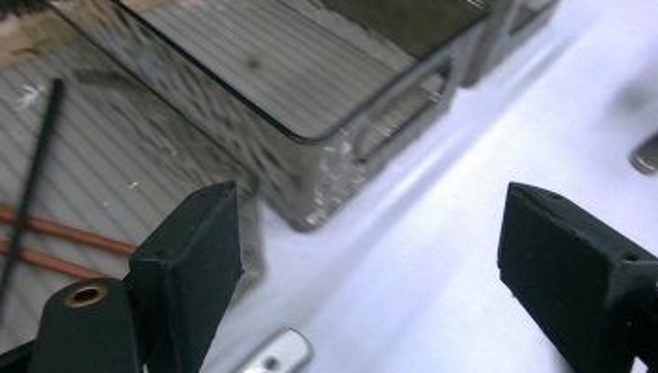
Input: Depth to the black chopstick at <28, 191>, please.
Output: 0.219 m
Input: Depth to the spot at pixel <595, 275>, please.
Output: 0.069 m
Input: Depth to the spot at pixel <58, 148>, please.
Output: 0.242 m
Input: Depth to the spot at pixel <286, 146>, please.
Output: 0.169 m
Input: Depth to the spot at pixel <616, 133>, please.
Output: 0.287 m
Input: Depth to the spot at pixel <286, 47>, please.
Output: 0.314 m
